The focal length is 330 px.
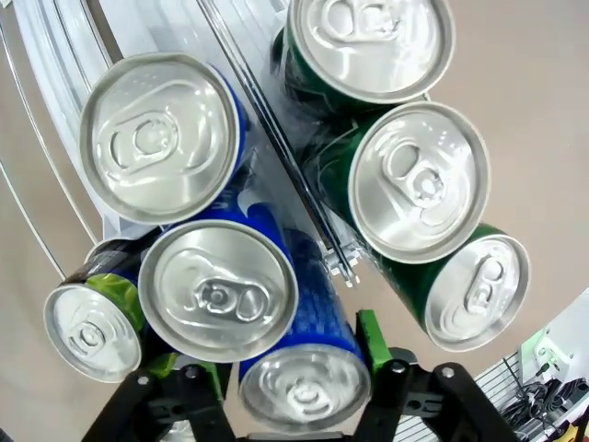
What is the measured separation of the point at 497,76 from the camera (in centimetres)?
22.8

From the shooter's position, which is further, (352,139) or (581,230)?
(581,230)

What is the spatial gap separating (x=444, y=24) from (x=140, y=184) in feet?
0.36

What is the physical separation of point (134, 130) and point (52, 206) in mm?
208

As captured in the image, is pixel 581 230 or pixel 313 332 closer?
pixel 313 332

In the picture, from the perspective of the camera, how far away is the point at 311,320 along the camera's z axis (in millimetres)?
118

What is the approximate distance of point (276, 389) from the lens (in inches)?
4.40

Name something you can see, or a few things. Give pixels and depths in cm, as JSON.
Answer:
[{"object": "blue can", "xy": [296, 395], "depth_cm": 11.2}]

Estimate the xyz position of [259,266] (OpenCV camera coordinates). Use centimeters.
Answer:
(-1.1, 1.3, 10.1)

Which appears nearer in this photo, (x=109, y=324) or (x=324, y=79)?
(x=324, y=79)

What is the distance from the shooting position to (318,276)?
16.2 centimetres

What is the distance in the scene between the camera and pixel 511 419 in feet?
1.76

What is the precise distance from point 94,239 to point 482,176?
0.27 metres

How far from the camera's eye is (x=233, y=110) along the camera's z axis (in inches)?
3.48

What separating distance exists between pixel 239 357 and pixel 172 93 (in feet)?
0.29

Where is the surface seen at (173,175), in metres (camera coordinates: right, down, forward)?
(-0.036, -0.014, 0.092)

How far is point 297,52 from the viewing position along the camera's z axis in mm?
89

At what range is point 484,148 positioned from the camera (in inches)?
3.86
